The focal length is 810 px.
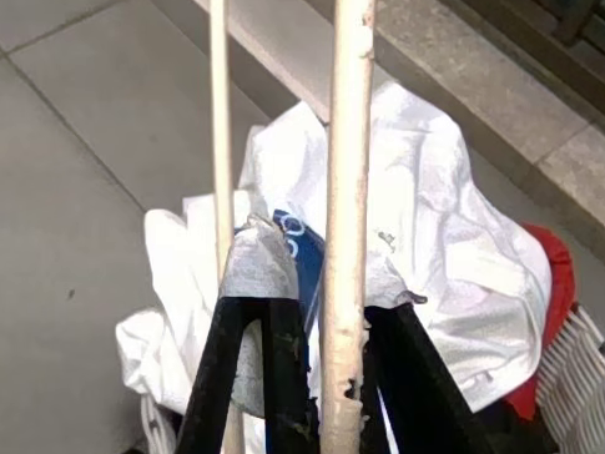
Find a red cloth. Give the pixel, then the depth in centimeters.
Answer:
(553, 313), 63.4 centimeters

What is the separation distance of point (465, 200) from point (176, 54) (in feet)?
2.253

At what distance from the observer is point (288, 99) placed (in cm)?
110.6

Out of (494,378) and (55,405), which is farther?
(55,405)

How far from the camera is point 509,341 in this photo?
0.583 meters

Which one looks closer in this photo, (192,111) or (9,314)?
(9,314)

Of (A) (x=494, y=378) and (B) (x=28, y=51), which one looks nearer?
(A) (x=494, y=378)

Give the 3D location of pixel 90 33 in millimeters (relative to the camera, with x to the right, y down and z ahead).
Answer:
(-317, -288, 1206)

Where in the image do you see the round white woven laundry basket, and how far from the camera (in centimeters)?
(603, 425), 62.3 centimeters

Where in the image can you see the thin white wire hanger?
(348, 140)

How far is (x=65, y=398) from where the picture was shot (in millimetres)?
886

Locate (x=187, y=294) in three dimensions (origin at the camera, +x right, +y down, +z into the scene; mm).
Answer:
(-80, 47, 557)

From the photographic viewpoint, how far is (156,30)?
1222 mm

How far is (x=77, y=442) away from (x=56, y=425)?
31 mm

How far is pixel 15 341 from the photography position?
917mm

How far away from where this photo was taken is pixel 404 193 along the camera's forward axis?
1.933ft

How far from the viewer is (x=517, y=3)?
0.873 metres

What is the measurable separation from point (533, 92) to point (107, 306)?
0.533 metres

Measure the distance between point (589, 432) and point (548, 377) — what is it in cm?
6.0

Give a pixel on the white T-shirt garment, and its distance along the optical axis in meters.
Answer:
(448, 225), 0.605 meters

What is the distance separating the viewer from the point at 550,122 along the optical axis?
2.804 ft
